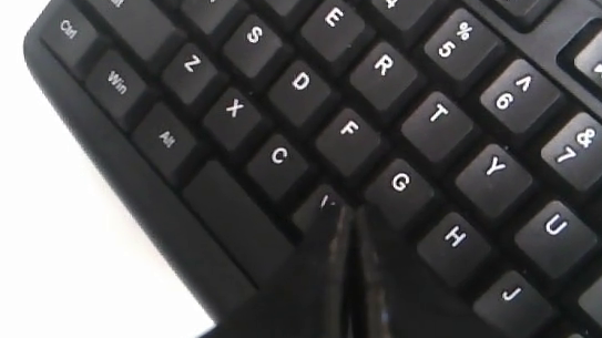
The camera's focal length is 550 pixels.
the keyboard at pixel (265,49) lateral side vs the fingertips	Left.
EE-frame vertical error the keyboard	Up by 39 mm.
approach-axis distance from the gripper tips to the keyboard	51 mm.
